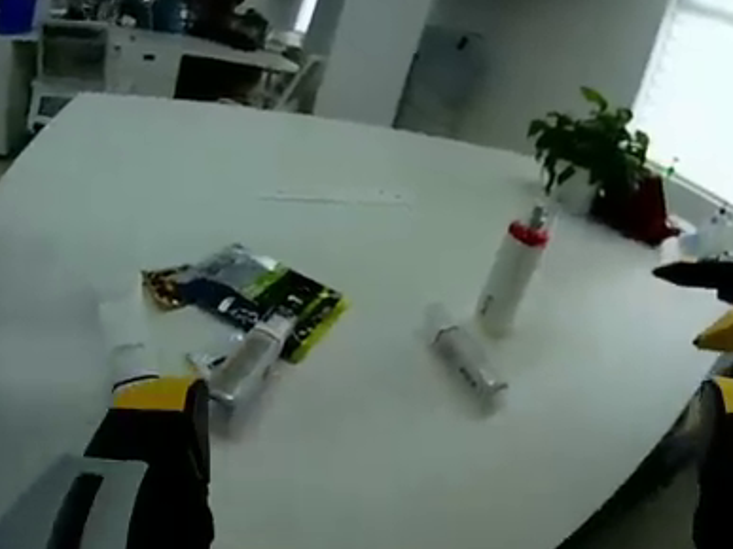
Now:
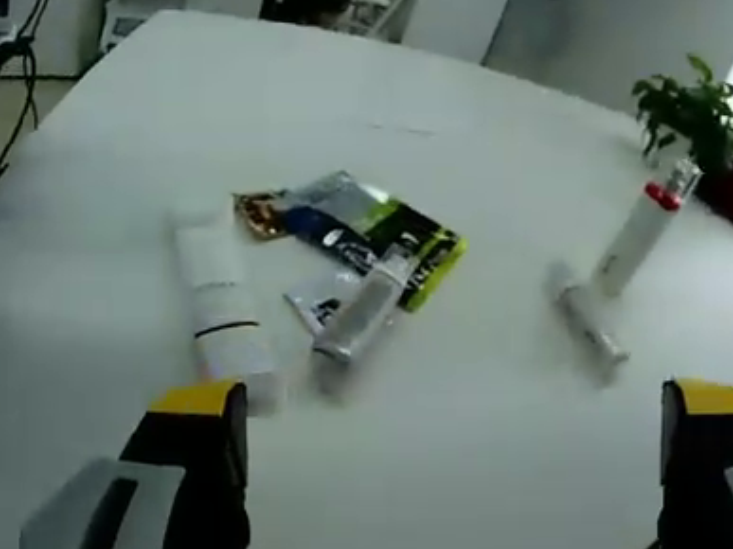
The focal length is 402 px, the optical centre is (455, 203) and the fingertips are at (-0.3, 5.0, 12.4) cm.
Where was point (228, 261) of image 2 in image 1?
[139, 328]
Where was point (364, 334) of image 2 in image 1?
[245, 381]
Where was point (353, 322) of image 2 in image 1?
[236, 373]
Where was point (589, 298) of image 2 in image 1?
[470, 337]
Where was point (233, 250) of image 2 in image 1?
[143, 319]
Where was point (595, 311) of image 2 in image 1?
[475, 348]
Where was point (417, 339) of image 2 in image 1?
[301, 389]
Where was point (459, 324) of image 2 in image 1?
[341, 373]
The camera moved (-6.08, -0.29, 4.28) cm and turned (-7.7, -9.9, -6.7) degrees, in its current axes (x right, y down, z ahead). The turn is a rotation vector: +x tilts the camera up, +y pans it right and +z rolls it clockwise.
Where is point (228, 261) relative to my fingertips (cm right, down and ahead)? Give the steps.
In image 1: (139, 328)
Lens distortion: too large to triangulate
Estimated depth ≈ 23.9 cm
Right of the camera ≈ -15.3 cm
Down from the camera ≈ 3.9 cm
Offset = (right, down, depth) − fingertips = (-15.3, 3.9, 23.9) − (-0.3, 5.0, 12.4) = (-15.0, -1.1, 11.5) cm
Between the fingers? no
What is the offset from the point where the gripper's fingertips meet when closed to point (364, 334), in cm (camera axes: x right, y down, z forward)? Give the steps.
In image 1: (245, 381)
Lens distortion: too large to triangulate
Estimated depth ≈ 22.7 cm
Right of the camera ≈ -5.4 cm
Down from the camera ≈ 7.8 cm
Offset = (right, down, depth) − fingertips = (-5.4, 7.8, 22.7) − (-0.3, 5.0, 12.4) = (-5.1, 2.8, 10.3) cm
Between the fingers? no
